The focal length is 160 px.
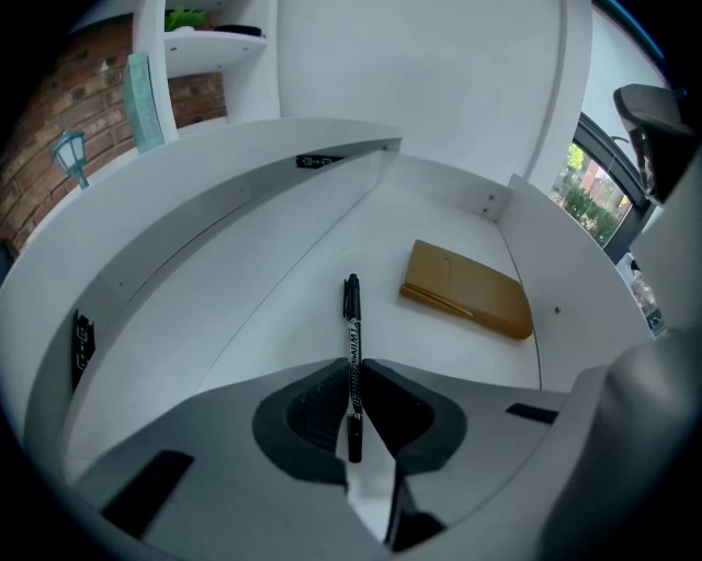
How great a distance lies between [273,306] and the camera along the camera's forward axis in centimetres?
14.0

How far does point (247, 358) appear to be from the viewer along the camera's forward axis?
108 millimetres

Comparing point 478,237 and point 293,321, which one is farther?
point 478,237

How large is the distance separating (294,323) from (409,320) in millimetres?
98

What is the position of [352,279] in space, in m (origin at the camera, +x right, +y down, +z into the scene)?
(0.000, 0.003, 0.148)

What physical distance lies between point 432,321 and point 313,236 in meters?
0.155

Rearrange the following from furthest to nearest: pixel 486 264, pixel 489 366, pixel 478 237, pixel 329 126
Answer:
pixel 478 237
pixel 486 264
pixel 489 366
pixel 329 126

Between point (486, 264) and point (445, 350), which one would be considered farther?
point (486, 264)

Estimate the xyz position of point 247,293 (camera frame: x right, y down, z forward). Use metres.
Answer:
(-0.086, 0.013, 0.121)

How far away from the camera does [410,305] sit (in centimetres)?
14.8

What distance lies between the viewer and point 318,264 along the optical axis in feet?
0.578

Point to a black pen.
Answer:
(351, 330)

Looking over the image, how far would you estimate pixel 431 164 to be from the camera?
0.281 meters

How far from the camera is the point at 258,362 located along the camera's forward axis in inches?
4.24

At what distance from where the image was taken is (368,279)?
16.6 cm

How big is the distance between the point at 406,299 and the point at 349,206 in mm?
177

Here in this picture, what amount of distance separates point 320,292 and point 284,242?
57 mm

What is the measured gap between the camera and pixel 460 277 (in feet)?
0.490
